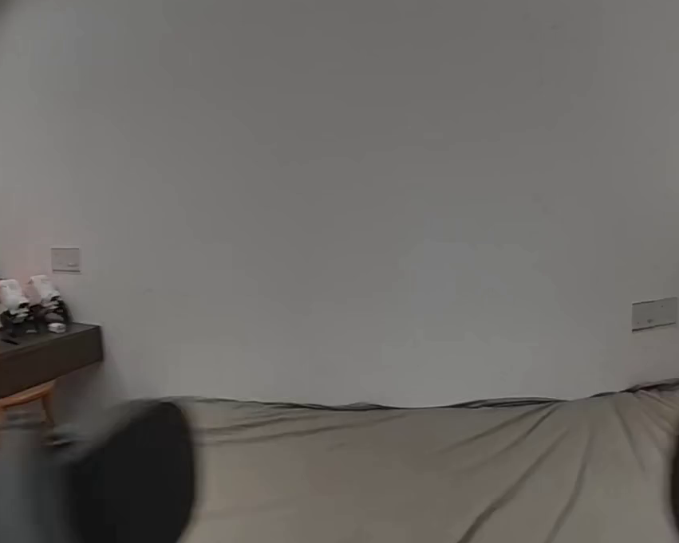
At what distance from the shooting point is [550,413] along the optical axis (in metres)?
1.234

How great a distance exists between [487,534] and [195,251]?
48.52 inches

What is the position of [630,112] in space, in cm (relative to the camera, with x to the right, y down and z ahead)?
(94.5, -50.7, 120.2)

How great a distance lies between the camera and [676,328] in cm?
123.6

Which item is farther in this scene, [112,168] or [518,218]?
[112,168]

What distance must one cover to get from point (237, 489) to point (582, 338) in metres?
1.098

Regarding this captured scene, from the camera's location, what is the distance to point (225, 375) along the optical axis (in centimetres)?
155.7

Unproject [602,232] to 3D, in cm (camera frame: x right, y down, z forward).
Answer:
(82.7, -10.5, 126.4)

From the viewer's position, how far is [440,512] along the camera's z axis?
84.3 centimetres

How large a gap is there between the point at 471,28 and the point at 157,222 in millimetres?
1278

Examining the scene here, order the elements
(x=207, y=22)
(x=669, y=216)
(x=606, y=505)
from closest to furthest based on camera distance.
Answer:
(x=606, y=505)
(x=669, y=216)
(x=207, y=22)

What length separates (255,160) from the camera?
1.472 metres

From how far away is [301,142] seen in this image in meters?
1.435

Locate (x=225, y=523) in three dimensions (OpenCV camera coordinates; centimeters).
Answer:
(-25.1, 51.7, 84.3)

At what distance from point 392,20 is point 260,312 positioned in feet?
3.511

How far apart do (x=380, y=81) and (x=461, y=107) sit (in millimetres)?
276

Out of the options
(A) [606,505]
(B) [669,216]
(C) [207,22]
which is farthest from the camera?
(C) [207,22]

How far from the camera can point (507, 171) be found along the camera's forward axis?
51.59 inches

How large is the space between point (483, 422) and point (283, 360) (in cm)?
66.6

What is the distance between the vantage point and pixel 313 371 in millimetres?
1491

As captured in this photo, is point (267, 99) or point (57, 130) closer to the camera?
point (267, 99)

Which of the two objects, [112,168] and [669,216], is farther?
[112,168]

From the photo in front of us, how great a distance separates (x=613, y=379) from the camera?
1299 millimetres
